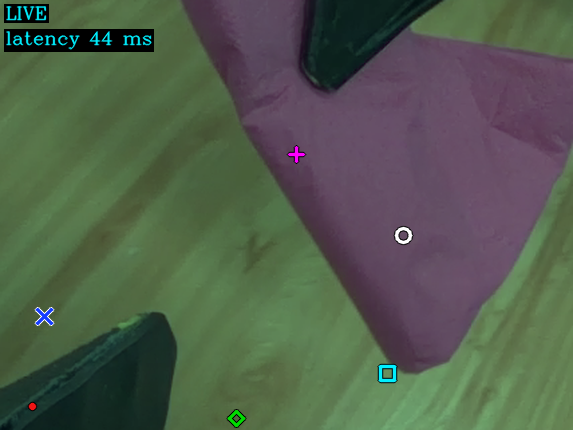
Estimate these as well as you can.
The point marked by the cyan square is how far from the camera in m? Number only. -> 0.445
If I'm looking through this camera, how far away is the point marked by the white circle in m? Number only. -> 0.260
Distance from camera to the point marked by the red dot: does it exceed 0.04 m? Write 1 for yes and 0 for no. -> 1
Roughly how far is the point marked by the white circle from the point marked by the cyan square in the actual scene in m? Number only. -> 0.200
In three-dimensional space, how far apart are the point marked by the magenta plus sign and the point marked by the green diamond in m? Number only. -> 0.214
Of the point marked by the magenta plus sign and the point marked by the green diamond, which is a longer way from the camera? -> point marked by the green diamond
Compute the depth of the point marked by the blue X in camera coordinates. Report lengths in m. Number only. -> 0.424
